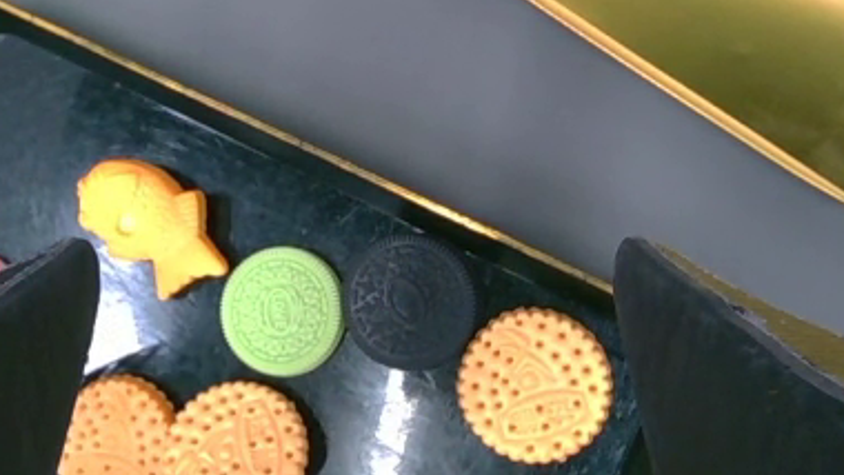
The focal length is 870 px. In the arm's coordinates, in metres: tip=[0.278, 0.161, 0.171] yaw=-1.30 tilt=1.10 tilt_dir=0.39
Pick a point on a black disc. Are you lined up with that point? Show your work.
Black disc: at (412, 305)
Spot straight below the gripper: (457, 292)
Error right in the picture ≈ -0.015 m
Error up in the picture ≈ -0.004 m
Picture right, in the arm's axes = (cos(yaw), sin(yaw)) = (cos(-1.30), sin(-1.30)) = (0.267, -0.964)
Picture up, in the arm's axes = (-sin(yaw), cos(yaw)) = (0.964, 0.267)
Move = error right × picture right + error up × picture up = -0.015 × (0.267, -0.964) + (-0.004) × (0.964, 0.267) = (-0.008, 0.013) m
Goal = tip + move = (0.278, 0.161) + (-0.008, 0.013) = (0.270, 0.174) m
Length of the move = √((-0.008)² + 0.013²) = 0.015 m
Lined up (within 0.02 m)? 0.015 < 0.02, so yes
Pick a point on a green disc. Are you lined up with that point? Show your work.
Green disc: at (283, 294)
Spot straight below the gripper: (457, 292)
Error right in the picture ≈ -0.060 m
Error up in the picture ≈ 0.000 m
Picture right, in the arm's axes = (cos(yaw), sin(yaw)) = (cos(-1.30), sin(-1.30)) = (0.267, -0.964)
Picture up, in the arm's axes = (-sin(yaw), cos(yaw)) = (0.964, 0.267)
Move = error right × picture right + error up × picture up = -0.060 × (0.267, -0.964) + 0.000 × (0.964, 0.267) = (-0.016, 0.058) m
Goal = tip + move = (0.278, 0.161) + (-0.016, 0.058) = (0.262, 0.219) m
Length of the move = √((-0.016)² + 0.058²) = 0.060 m
Lined up (within 0.02 m)? 0.060 ≥ 0.02, so no
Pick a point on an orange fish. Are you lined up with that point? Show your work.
Orange fish: at (136, 209)
Spot straight below the gripper: (457, 292)
Error right in the picture ≈ -0.113 m
Error up in the picture ≈ 0.029 m
Picture right, in the arm's axes = (cos(yaw), sin(yaw)) = (cos(-1.30), sin(-1.30)) = (0.267, -0.964)
Picture up, in the arm's axes = (-sin(yaw), cos(yaw)) = (0.964, 0.267)
Move = error right × picture right + error up × picture up = -0.113 × (0.267, -0.964) + 0.029 × (0.964, 0.267) = (-0.002, 0.117) m
Goal = tip + move = (0.278, 0.161) + (-0.002, 0.117) = (0.276, 0.278) m
Length of the move = √((-0.002)² + 0.117²) = 0.117 m
Lined up (within 0.02 m)? 0.117 ≥ 0.02, so no
